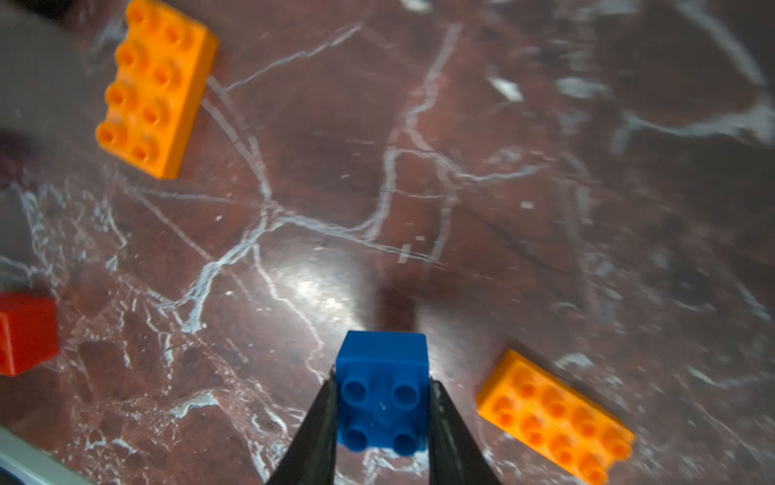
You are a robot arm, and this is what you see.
- Horizontal centring check: should the orange brick at (165, 56) move left or right, with the camera held still?
[a] left
[b] right
- b
- Vertically in the frame, which direction is the blue lego brick at (383, 369) from the orange brick at (165, 56): down or up?
[a] up
[b] down
- b
- Someone wants to drag the orange brick at (165, 56) to the blue lego brick at (383, 369). Do they drag it right or left in the picture?
[a] right
[b] left
- a
